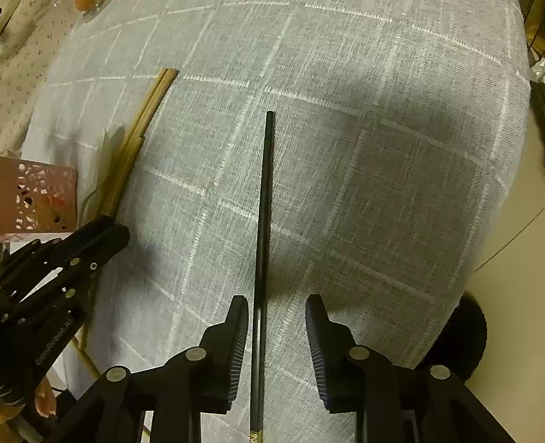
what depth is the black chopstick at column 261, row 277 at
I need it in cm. 14.3 cm
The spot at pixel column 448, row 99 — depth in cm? 10.8 cm
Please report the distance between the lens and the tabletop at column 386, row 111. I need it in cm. 12.2 cm
